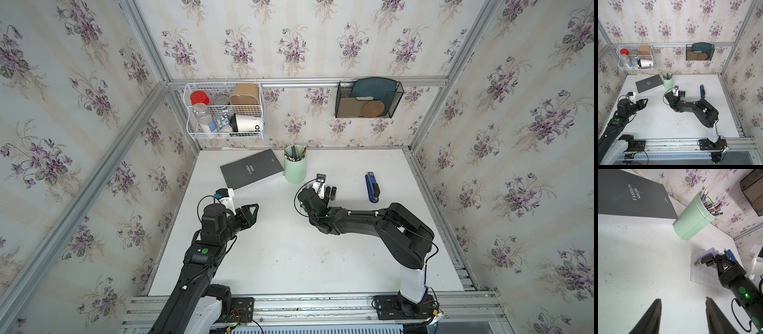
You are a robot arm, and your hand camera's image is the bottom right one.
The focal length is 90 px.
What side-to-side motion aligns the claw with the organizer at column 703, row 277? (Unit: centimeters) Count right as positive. 7.7
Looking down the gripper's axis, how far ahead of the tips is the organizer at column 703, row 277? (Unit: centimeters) 23.4
